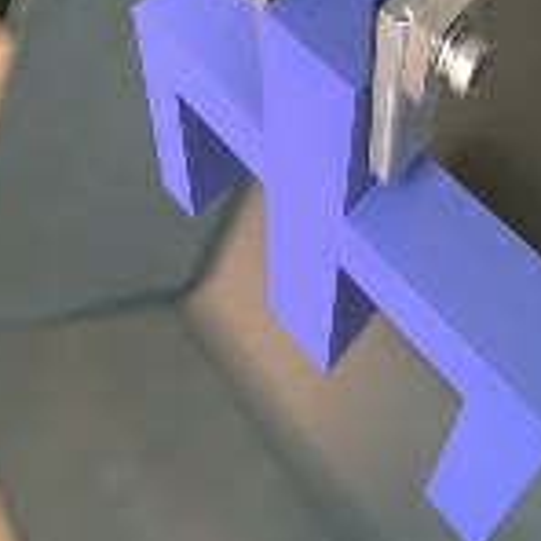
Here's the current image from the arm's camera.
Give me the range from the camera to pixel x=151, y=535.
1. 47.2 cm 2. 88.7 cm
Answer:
1.
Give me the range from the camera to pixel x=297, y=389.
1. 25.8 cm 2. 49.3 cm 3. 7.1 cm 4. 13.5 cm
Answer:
2.
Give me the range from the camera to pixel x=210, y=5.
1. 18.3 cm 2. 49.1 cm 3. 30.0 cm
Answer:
1.
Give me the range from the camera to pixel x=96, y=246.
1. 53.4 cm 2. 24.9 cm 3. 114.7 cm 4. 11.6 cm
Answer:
1.
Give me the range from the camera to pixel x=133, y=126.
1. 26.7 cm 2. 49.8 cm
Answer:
2.
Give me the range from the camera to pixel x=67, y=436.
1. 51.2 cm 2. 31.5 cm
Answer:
1.
